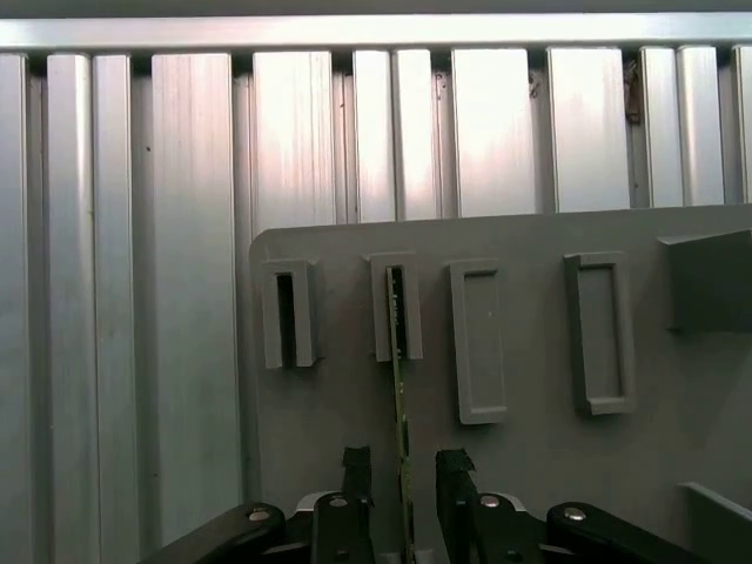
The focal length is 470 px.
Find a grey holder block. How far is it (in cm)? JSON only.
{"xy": [602, 337], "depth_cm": 16.8}
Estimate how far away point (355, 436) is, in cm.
17.2
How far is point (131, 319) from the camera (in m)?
0.179
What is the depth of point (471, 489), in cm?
12.4
